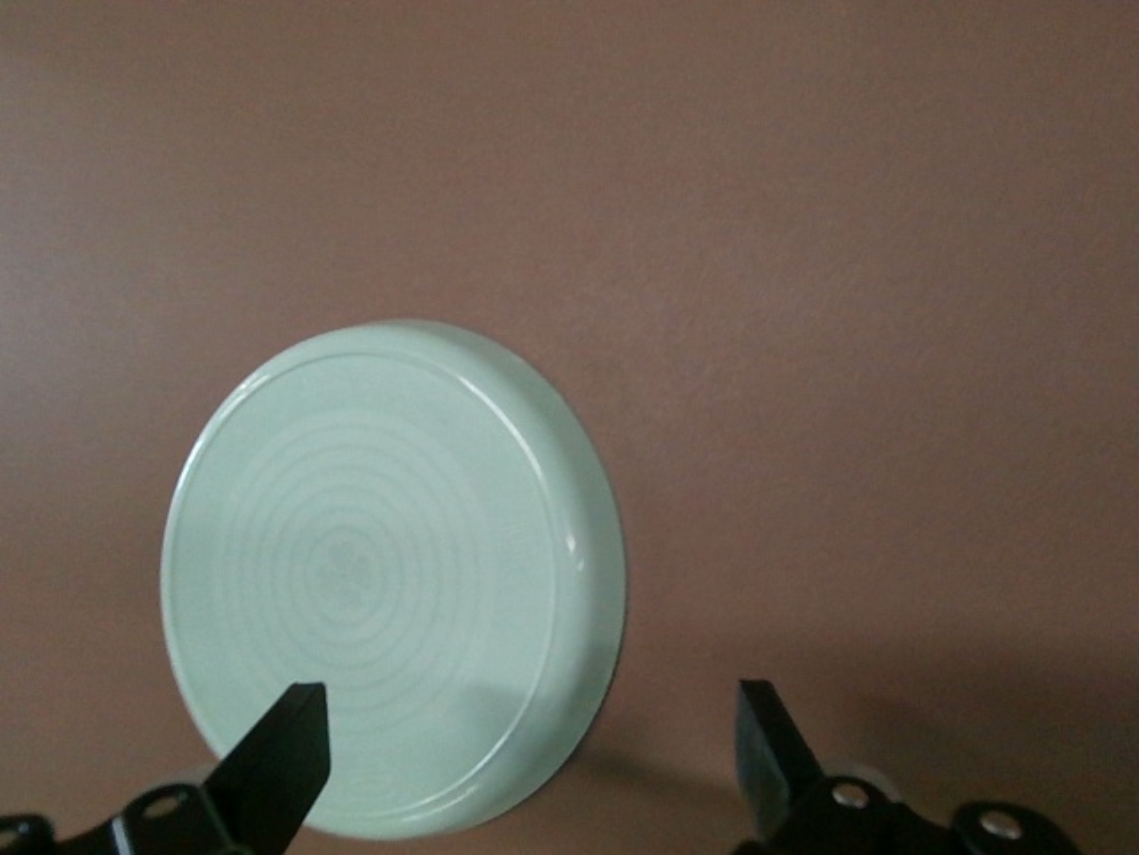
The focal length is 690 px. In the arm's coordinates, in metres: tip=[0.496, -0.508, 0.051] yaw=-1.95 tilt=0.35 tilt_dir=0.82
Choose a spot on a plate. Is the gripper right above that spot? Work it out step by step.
Plate: pixel (394, 526)
Going straight down, the gripper lands at: (584, 652)
Gap right in the image: about -0.065 m
Gap up in the image: about 0.036 m
Image right, in the arm's axes = (cos(yaw), sin(yaw)) = (cos(-1.95), sin(-1.95)) = (-0.370, -0.929)
Image up, in the arm's axes = (-sin(yaw), cos(yaw)) = (0.929, -0.370)
Move = gap right * image right + gap up * image up = -0.065 * (-0.370, -0.929) + 0.036 * (0.929, -0.370) = (0.057, 0.047) m
Goal = tip + move = (0.496, -0.508) + (0.057, 0.047) = (0.553, -0.461) m
Distance to move = sqrt(0.057^2 + 0.047^2) = 0.074 m
Lined up (within 0.02 m)? 0.074 >= 0.02, so no
